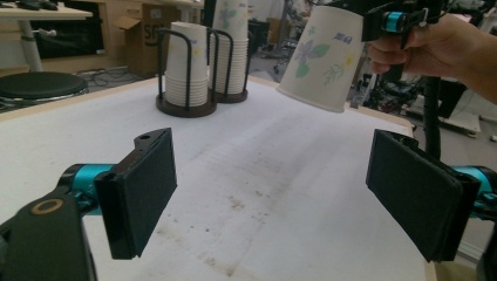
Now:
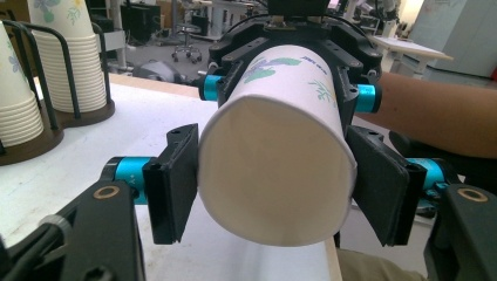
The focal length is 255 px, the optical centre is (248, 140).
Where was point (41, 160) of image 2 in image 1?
[206, 119]
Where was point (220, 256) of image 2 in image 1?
[329, 200]
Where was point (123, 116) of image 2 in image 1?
[253, 101]
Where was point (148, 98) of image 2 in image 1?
[269, 92]
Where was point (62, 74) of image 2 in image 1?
[224, 64]
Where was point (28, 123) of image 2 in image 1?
[202, 94]
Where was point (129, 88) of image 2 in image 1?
[255, 83]
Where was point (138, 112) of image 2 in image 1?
[263, 101]
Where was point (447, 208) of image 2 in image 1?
on the gripper
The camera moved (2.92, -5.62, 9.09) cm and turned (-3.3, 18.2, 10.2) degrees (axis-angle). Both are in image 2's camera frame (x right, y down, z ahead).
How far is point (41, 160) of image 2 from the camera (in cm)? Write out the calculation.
Match in image 1: (206, 119)
Lens distortion: small
Corrected for the turn = (206, 119) rotated by (3.3, -18.2, -10.2) degrees = (110, 117)
Parallax in x = 110 - 41 = 69 px
Pixels from centre = 110 - 248 = -138 px
Depth = (focal length * move right - pixels from centre * move ahead) / parallax = (255 * 2.92 - (-138) * 9.09) / 69 = (744.6 - (-1254.42)) / 69 = 1999.02 / 69 = 29.0 cm
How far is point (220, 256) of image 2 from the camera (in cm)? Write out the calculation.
Match in image 1: (329, 200)
Lens distortion: small
Corrected for the turn = (329, 200) rotated by (3.3, -18.2, -10.2) degrees = (253, 175)
Parallax in y = 175 - 256 = -81 px
Pixels from centre = 175 - 140 = 35 px
Depth = (focal length * move down - pixels from centre * move ahead) / parallax = (255 * (-5.62) - 35 * 9.09) / (-81) = (-1433.1 - 318.15) / (-81) = -1751.25 / (-81) = 21.6 cm
